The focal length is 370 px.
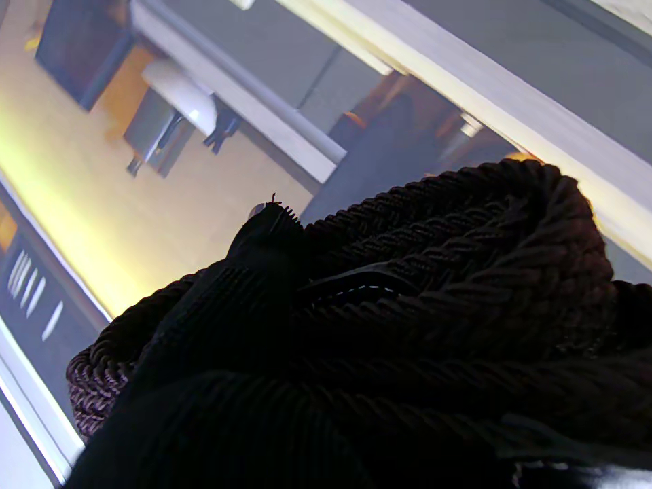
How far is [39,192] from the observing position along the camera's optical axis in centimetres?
61.9

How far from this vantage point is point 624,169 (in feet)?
1.049

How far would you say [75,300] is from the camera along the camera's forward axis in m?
0.588

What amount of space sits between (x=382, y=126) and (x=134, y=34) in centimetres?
38.8

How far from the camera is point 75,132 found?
0.583 m

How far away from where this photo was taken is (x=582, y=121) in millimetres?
333

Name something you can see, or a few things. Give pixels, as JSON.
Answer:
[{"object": "coiled dark braided belt", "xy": [463, 223]}]

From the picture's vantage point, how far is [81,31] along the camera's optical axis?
0.575 m

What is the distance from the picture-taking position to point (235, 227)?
470 millimetres

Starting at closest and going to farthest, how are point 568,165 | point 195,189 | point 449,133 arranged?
point 568,165 → point 449,133 → point 195,189

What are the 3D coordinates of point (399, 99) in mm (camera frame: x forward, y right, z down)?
(395, 78, -153)

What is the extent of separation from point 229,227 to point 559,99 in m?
0.382

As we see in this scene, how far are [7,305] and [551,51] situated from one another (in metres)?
0.875

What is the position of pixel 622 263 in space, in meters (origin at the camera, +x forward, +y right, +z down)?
(0.322, 0.270, 0.017)

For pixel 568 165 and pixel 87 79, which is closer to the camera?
pixel 568 165

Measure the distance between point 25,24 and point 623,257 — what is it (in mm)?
892

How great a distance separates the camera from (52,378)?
61.5 centimetres

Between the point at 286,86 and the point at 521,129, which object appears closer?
the point at 521,129
